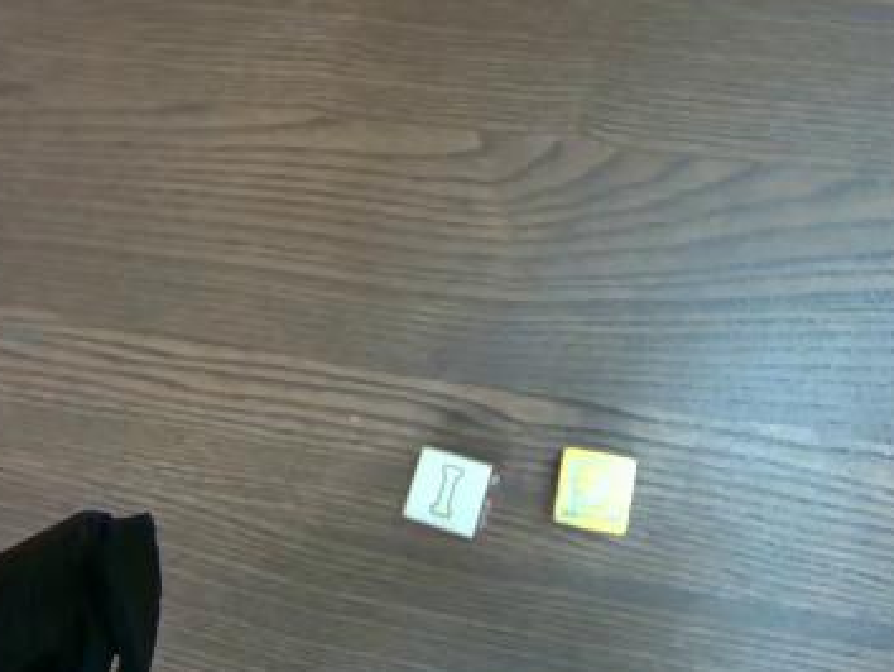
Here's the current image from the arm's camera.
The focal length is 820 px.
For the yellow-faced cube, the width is three centimetres.
